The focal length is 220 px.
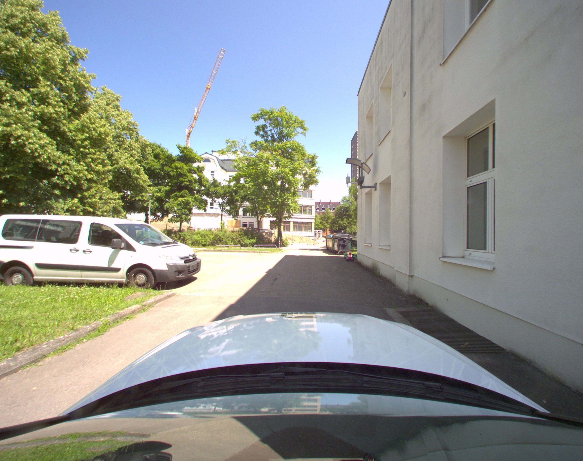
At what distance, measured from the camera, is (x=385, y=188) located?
309 inches

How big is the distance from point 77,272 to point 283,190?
16.9m

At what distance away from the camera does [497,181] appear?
113 inches

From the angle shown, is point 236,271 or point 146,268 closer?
point 146,268

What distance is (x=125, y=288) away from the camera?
5.02m

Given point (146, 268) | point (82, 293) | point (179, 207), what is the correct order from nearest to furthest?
1. point (82, 293)
2. point (146, 268)
3. point (179, 207)

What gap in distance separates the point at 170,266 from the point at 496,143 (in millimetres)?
6813

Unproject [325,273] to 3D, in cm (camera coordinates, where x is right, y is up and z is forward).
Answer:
(110, -160, 804)

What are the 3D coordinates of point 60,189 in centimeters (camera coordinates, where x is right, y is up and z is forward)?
(-1211, 204, 1124)

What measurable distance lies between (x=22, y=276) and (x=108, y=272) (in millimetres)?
2153

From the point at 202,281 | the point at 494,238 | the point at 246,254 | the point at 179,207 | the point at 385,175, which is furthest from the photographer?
the point at 179,207

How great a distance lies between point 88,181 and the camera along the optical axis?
12282 millimetres

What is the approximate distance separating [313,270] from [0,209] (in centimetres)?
1369

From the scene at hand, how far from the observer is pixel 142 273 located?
18.3 feet

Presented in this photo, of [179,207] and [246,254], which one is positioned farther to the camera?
[179,207]

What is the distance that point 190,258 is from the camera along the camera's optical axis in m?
6.38

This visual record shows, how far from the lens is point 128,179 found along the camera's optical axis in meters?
19.5

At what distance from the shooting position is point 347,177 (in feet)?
34.6

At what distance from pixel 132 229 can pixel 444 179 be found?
8.74m

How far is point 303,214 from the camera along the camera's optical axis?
198ft

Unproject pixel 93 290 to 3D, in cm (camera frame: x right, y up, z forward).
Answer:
(-452, -135, 489)

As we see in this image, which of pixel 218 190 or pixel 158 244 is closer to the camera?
pixel 158 244

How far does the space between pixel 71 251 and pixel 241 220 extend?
50.9 m
